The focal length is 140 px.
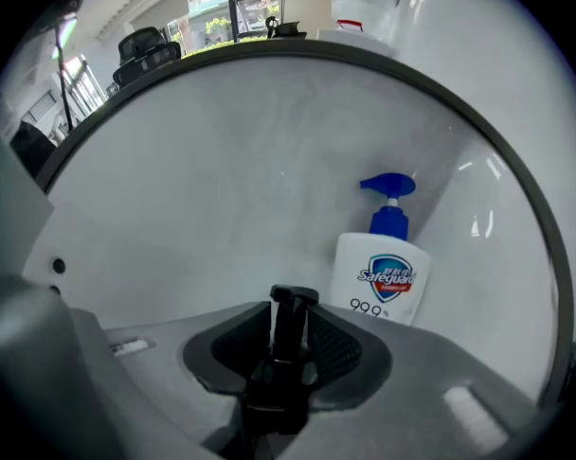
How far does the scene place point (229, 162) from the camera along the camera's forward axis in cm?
12.5

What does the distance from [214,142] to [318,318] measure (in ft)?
0.57

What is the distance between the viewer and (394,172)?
10.5 centimetres

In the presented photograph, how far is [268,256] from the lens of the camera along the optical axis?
0.457ft

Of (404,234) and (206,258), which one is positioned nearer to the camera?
(404,234)

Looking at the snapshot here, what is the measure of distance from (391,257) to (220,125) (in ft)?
0.60

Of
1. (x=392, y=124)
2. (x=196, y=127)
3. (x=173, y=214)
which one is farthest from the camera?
(x=173, y=214)

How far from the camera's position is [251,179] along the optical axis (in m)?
0.13

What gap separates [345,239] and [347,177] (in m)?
0.06

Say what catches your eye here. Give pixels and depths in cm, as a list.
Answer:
- blue pump [388,185]: 10.5 cm
- white bottle [378,274]: 8.0 cm

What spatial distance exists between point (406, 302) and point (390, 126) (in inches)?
5.26

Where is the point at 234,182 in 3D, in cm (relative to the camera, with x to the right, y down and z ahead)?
(-5.2, -4.7, 13.1)

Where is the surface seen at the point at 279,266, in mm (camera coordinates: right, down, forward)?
(-8, 36, 138)

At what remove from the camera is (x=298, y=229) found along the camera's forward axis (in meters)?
0.13

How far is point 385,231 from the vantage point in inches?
3.70

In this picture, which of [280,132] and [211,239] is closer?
[280,132]

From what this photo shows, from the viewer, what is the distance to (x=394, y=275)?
7.7 cm

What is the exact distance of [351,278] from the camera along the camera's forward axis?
0.09 m
